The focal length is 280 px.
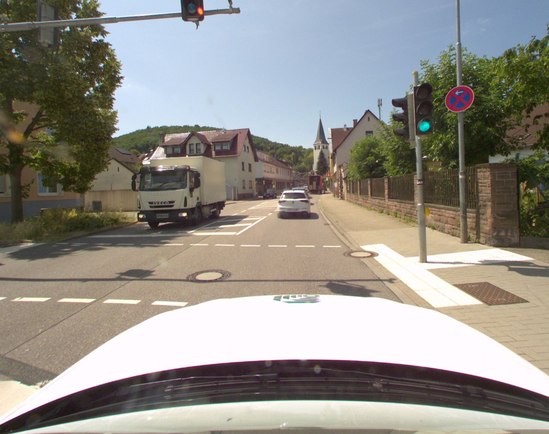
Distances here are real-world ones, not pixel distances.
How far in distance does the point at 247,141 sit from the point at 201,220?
37245mm

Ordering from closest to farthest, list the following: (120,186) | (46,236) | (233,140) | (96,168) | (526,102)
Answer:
(526,102) < (46,236) < (96,168) < (120,186) < (233,140)

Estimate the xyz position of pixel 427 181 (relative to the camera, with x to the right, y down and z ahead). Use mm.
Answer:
(5092, -1148, 9054)

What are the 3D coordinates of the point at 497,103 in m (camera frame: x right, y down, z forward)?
(5.55, -2.77, 6.46)

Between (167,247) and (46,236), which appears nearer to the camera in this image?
(167,247)

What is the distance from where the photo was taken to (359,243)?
7.61 m

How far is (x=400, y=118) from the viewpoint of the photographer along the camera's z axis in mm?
5302

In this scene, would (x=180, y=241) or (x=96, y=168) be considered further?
(x=96, y=168)

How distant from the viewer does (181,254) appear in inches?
276

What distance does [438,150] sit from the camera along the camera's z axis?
8.76 metres

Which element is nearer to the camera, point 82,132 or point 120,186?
point 82,132

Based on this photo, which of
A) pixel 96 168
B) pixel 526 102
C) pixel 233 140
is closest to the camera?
pixel 526 102

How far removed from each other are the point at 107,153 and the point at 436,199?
13950mm

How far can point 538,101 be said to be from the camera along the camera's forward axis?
5.76 metres

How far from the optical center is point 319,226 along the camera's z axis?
11.5 meters

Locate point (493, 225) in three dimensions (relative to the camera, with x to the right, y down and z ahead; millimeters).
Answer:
(4720, 174, 5864)

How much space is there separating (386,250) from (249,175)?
43.8 metres

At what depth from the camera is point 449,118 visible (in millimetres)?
6704

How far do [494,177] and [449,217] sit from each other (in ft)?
6.60

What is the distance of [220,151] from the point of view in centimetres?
4468

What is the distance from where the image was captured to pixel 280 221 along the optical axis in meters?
13.3

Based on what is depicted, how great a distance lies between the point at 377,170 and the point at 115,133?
53.3 feet

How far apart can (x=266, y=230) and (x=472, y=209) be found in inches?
253
